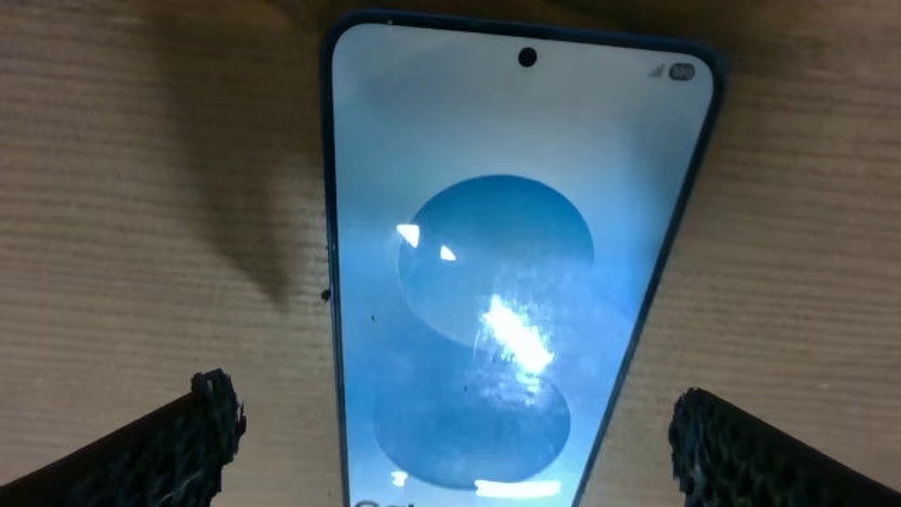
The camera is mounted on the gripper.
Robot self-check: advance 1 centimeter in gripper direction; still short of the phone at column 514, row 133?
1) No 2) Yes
2
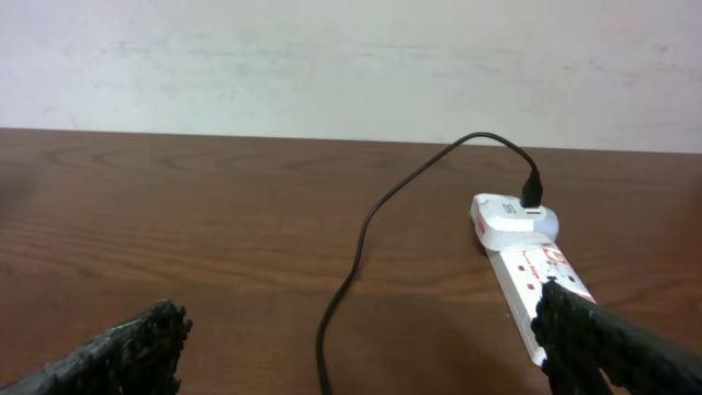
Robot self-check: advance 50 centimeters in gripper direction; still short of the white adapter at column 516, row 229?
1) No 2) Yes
1
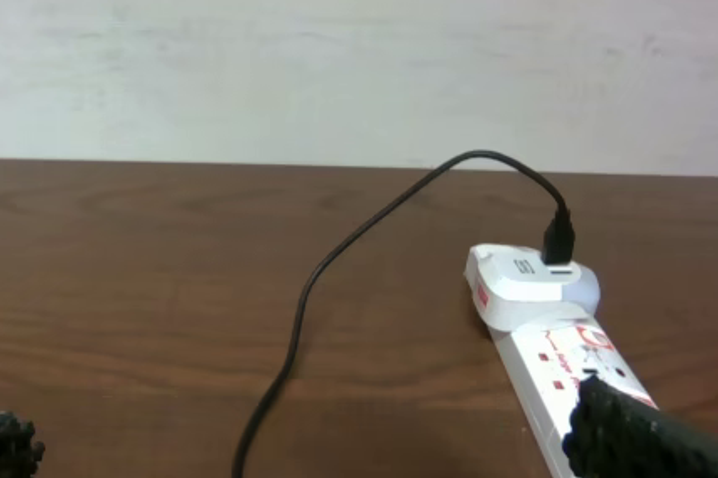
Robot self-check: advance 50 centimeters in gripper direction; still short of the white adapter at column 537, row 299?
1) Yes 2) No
2
